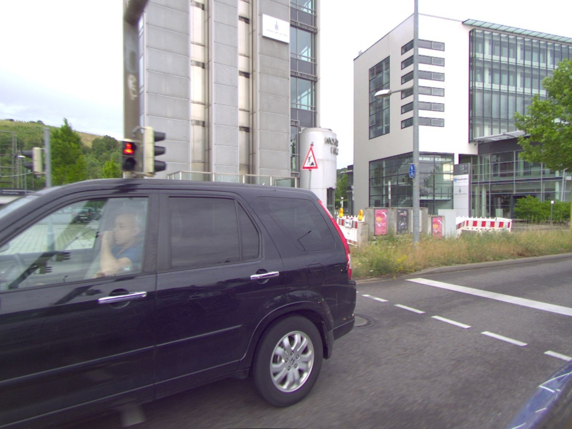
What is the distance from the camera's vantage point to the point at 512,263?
1040cm

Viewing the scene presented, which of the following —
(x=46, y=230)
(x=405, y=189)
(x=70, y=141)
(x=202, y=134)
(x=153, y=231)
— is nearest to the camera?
(x=46, y=230)

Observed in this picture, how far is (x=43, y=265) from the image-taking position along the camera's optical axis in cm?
298

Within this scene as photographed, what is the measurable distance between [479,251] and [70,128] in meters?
31.1

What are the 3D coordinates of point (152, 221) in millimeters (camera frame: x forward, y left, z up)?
(2327, 898, -47)

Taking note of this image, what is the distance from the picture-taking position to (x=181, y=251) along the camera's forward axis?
146 inches

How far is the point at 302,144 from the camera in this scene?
998 inches

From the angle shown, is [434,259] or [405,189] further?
[405,189]

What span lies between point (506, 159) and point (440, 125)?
27.2 feet

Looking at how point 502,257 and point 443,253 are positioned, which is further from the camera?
point 502,257

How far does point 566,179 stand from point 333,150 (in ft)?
92.5

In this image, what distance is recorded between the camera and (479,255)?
1029 centimetres

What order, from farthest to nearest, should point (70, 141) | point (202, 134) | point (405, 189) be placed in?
1. point (405, 189)
2. point (70, 141)
3. point (202, 134)

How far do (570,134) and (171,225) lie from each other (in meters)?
21.6

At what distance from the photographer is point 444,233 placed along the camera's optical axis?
47.3ft

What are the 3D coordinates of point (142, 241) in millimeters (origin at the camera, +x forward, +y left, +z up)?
(2332, 967, -176)

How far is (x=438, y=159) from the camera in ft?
144

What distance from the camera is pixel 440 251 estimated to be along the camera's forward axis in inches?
394

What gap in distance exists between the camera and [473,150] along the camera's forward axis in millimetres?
44399

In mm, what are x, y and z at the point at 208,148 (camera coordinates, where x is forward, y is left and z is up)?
(20692, 4578, 3744)

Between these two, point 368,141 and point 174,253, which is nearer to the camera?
point 174,253

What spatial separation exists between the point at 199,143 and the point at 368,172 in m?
34.3

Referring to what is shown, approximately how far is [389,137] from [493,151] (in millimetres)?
11855
